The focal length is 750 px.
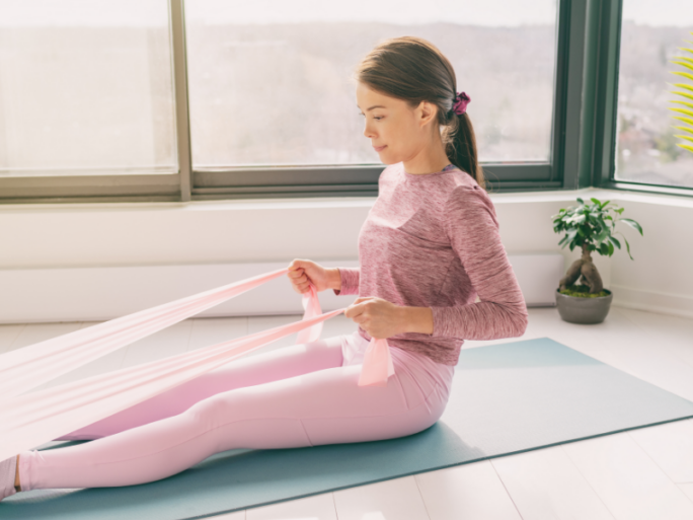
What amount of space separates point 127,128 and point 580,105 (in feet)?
6.58

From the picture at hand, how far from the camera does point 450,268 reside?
169 cm

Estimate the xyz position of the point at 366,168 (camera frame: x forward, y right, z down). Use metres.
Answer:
(3.38, 0.09, -0.41)

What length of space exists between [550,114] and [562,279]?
819mm

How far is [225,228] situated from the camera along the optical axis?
3.15m

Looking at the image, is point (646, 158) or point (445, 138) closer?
point (445, 138)

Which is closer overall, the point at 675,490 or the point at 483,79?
the point at 675,490

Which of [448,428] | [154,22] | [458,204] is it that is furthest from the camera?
[154,22]

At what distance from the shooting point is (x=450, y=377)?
1819mm

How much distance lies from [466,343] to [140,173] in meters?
1.57

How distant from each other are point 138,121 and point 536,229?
1786 millimetres

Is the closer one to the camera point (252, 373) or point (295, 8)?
point (252, 373)

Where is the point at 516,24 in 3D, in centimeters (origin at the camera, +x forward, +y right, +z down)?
(338, 76, -105)

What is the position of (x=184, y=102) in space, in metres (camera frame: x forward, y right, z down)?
(3.17, -0.68, -0.66)

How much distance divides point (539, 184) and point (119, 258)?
1.90 meters

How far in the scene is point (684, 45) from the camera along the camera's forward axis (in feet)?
10.5

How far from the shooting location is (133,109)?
3.21 metres

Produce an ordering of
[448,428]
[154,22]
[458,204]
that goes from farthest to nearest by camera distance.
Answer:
[154,22] > [448,428] > [458,204]

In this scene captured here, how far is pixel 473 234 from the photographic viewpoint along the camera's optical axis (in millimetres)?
1590

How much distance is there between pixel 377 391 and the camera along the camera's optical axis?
5.70 ft

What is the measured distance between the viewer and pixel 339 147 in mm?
3390

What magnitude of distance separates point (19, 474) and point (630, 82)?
2.91 metres

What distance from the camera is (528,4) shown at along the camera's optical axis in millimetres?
3368
